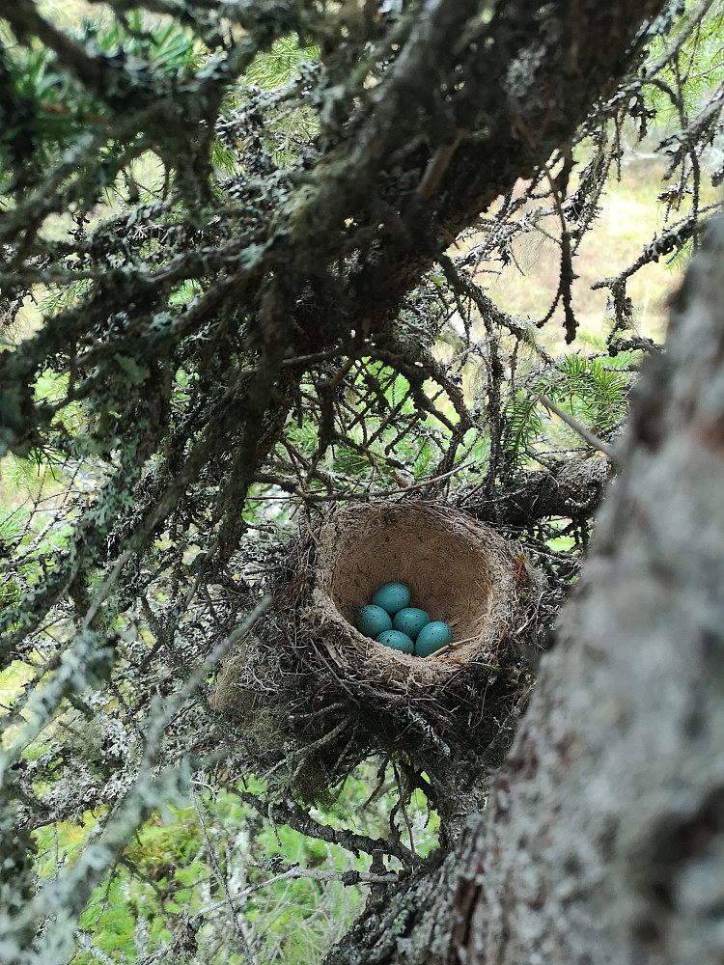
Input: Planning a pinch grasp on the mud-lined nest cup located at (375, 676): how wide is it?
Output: Around 17.5 cm, I'd say.
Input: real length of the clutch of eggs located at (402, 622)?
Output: Around 5.8 cm, longest side.
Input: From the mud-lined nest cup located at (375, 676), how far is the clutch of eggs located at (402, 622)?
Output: Around 13.5 cm, point to point.
